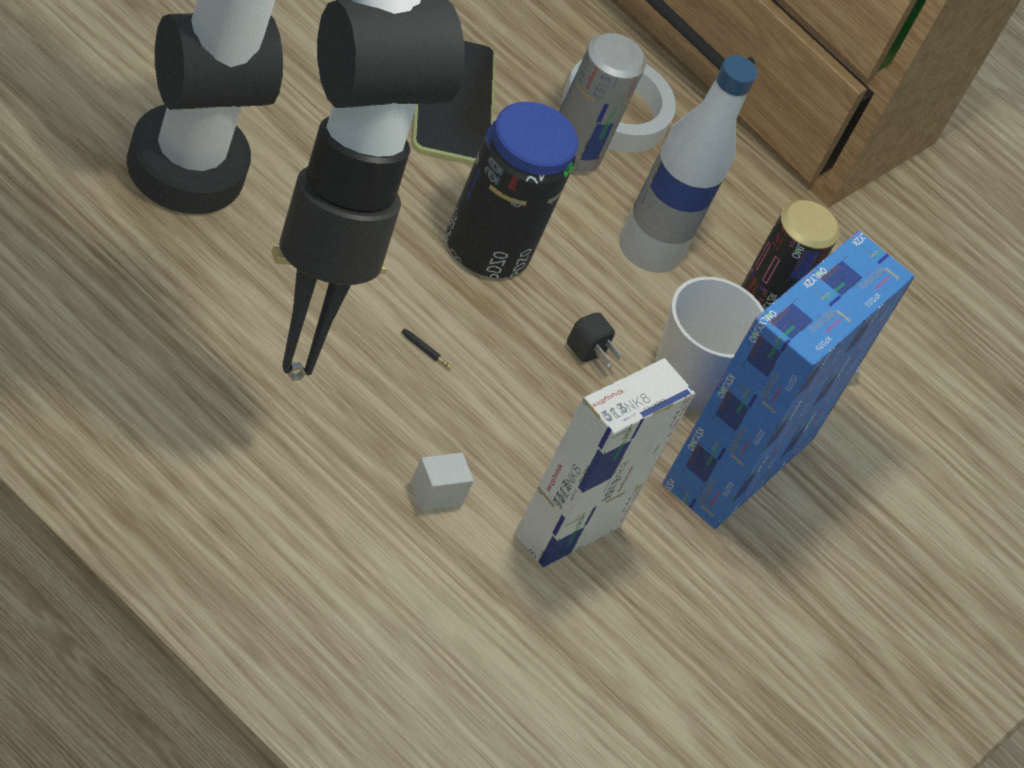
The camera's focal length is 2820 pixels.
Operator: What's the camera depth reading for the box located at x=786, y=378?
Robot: The depth is 2.19 m.
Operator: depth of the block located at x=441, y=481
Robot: Looks like 2.23 m.
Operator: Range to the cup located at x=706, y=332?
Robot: Depth: 2.41 m.
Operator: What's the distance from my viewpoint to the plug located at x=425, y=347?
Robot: I'd say 2.35 m.
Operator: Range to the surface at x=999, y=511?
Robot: Its depth is about 2.43 m.
